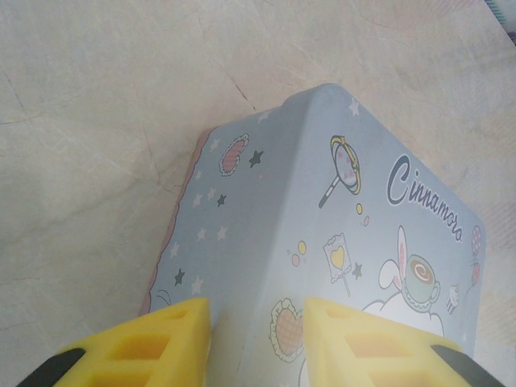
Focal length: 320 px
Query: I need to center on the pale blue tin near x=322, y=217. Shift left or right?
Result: Right.
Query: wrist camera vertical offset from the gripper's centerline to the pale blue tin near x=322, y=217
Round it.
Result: 0.02 m up.
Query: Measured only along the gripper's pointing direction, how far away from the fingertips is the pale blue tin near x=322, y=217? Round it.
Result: ~0.02 m.
